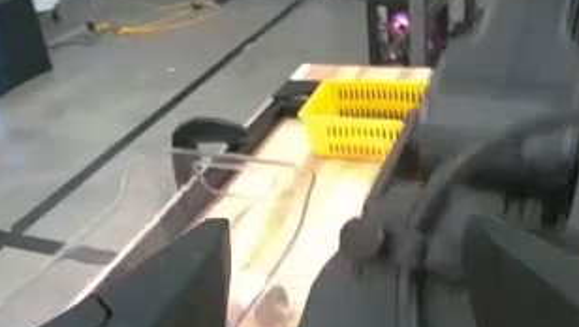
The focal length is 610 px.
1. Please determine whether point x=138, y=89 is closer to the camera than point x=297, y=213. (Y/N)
N
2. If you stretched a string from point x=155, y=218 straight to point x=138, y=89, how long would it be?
~3.01 meters
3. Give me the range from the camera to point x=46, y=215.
~2.37 meters
